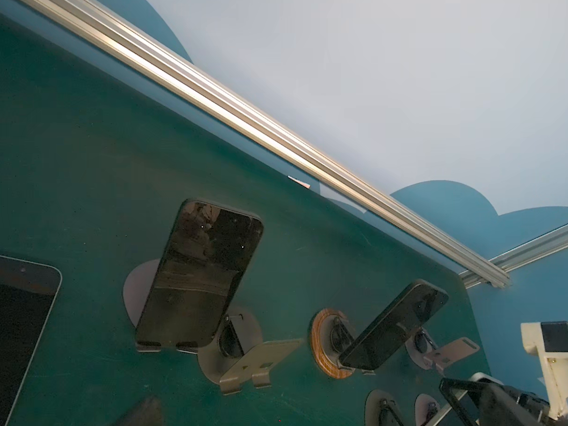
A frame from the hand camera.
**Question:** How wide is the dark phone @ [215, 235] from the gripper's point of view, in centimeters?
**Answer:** 6.8 cm

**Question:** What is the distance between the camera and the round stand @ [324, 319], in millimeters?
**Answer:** 454 mm

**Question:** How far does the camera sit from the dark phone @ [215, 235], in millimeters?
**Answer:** 257 mm

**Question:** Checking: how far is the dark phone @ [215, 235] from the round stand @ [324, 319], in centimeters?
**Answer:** 24.9 cm

